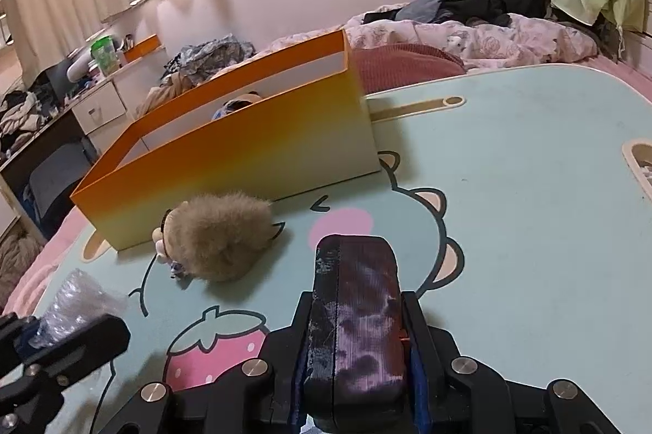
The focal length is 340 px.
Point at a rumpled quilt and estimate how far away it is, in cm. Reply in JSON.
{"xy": [473, 39], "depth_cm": 51.4}
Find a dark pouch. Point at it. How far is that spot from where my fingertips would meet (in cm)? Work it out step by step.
Where the fingertips would meet: at (357, 310), depth ≈ 12.9 cm
Dark pouch: at (357, 327), depth ≈ 8.1 cm
Forward = object depth - fingertip depth = 8.1 - 12.9 = -4.8 cm
Right of the fingertips ≈ 0.0 cm
Down from the fingertips ≈ -0.9 cm
Total distance = √(forward² + right² + down²) = √((-4.8)² + 0.0² + (-0.9)²) = 4.9 cm
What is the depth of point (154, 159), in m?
0.184
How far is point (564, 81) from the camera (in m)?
0.227
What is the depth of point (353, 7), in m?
1.191
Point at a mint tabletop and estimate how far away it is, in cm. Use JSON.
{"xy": [550, 201], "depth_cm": 14.8}
